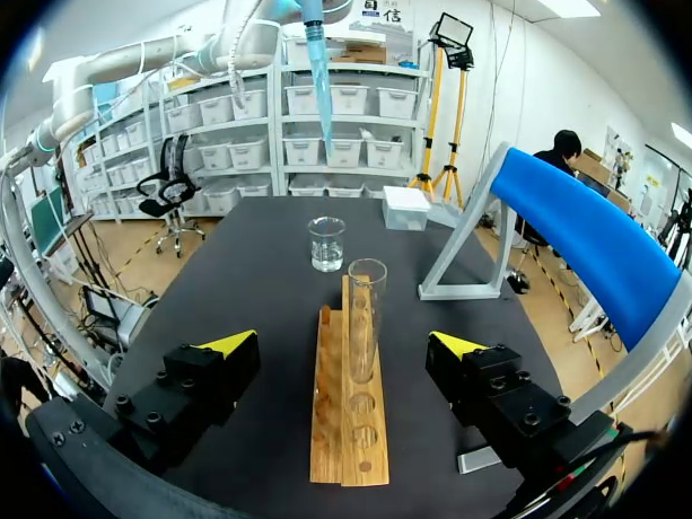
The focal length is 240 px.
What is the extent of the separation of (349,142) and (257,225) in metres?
1.310

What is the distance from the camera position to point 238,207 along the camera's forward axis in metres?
0.658

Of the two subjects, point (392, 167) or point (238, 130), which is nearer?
point (392, 167)

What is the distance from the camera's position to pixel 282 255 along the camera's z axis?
475mm

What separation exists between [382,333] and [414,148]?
80.56 inches

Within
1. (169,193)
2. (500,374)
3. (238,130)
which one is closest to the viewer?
(500,374)

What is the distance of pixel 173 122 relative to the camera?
143.4 cm

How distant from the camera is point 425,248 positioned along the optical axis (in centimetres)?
51.0

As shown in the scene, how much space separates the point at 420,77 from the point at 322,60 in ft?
6.763

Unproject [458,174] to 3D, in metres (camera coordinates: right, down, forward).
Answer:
(1.185, -0.883, 2.183)

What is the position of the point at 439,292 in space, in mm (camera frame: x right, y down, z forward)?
(160, 58, 383)

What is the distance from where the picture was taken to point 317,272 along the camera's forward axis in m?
0.437

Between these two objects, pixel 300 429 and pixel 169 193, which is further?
pixel 169 193

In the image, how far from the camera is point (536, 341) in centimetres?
29.3

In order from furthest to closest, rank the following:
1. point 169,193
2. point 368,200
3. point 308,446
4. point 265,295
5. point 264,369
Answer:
point 169,193, point 368,200, point 265,295, point 264,369, point 308,446

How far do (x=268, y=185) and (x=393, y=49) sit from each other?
1.745 m

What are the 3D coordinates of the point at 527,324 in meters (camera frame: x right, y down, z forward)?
(0.326, 0.120, 0.325)

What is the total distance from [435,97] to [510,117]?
4.247 feet

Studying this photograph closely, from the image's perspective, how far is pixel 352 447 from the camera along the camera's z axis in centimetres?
14.1

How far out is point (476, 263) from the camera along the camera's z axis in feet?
1.550

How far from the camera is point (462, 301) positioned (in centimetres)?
38.1

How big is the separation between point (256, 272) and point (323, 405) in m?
0.282

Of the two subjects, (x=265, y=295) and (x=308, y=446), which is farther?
(x=265, y=295)
